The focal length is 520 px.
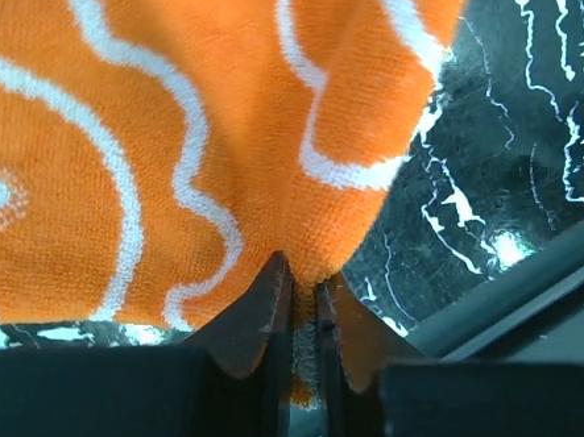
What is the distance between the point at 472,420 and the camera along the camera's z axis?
0.035 m

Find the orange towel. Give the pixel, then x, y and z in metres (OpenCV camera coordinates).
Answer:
(87,80), at (-0.056, -0.038, 0.142)

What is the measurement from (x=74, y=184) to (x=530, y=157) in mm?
166

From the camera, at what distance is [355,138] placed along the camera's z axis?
0.415ft

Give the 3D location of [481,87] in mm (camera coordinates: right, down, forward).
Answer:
(70, -48, 184)

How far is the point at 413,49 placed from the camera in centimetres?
12.5

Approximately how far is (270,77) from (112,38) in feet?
0.146

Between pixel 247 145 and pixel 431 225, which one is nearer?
pixel 247 145

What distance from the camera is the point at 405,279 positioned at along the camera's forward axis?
0.204 m

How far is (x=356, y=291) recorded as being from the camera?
0.111 m

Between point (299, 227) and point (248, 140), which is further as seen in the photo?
point (248, 140)

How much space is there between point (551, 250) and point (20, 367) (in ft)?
0.745

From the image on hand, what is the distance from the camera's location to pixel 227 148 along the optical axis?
153 mm

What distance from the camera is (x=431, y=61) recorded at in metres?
0.127

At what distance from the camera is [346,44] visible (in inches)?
5.26

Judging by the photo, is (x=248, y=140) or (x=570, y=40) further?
(x=570, y=40)

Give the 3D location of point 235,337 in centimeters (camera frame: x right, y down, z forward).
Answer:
(-0.9, 2.0, 8.6)

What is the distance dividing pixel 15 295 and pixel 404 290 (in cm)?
13.6
